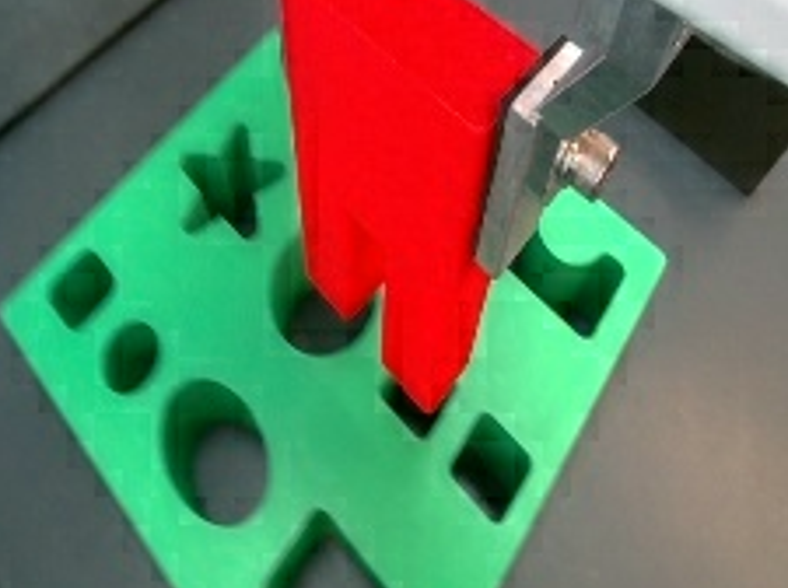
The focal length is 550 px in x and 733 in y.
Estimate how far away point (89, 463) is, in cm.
28.2
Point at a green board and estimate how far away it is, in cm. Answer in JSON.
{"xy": [169, 316], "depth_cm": 25.8}
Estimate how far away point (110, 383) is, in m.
0.253
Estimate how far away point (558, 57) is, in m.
0.113
